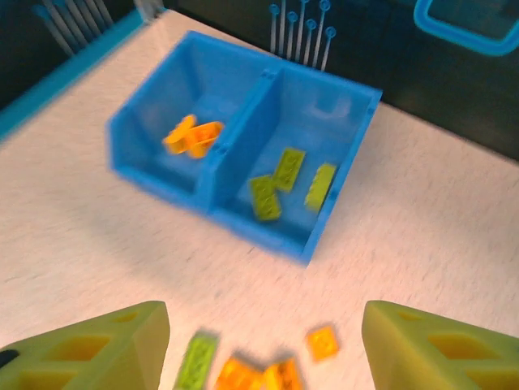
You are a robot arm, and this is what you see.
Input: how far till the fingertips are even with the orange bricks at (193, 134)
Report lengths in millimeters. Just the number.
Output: 408
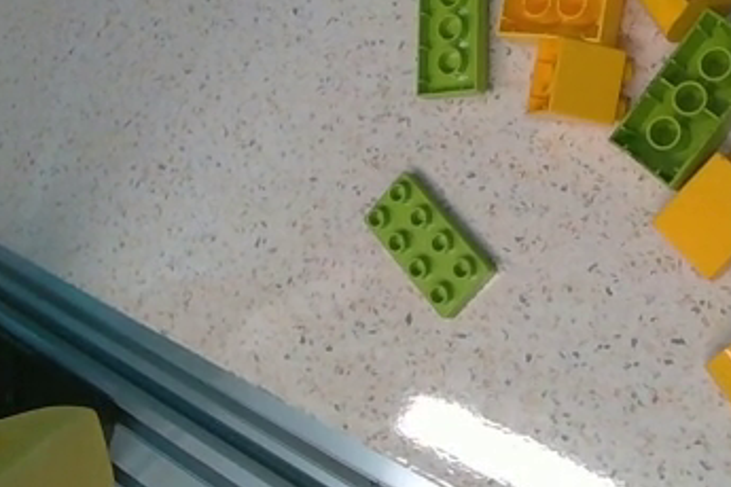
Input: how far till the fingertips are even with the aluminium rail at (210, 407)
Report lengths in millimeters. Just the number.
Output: 261
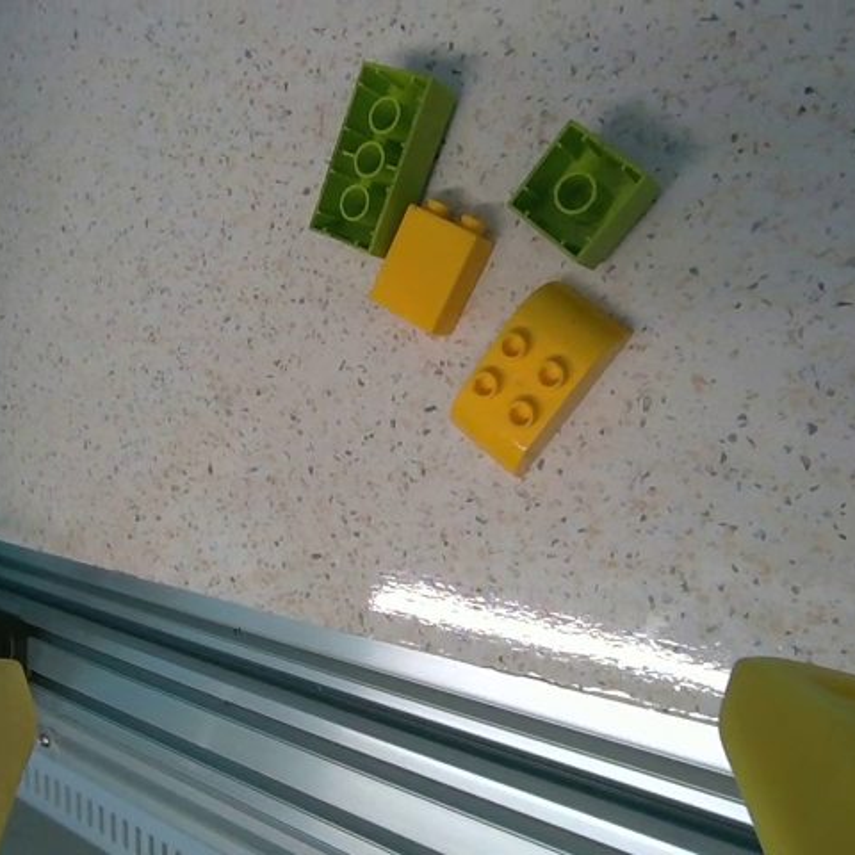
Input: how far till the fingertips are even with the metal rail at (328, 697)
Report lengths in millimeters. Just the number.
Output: 160
